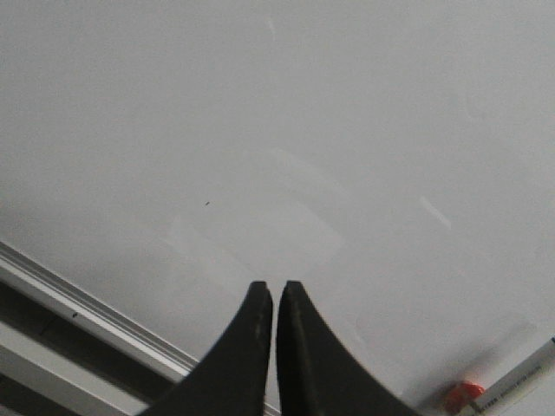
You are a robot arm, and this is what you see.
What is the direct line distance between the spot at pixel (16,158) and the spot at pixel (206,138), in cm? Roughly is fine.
10 cm
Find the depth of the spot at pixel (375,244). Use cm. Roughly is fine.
25 cm
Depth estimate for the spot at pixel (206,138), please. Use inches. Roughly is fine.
9 in
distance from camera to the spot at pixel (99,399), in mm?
275 mm
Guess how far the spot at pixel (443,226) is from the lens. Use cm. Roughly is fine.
25 cm
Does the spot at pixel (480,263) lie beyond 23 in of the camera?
nope
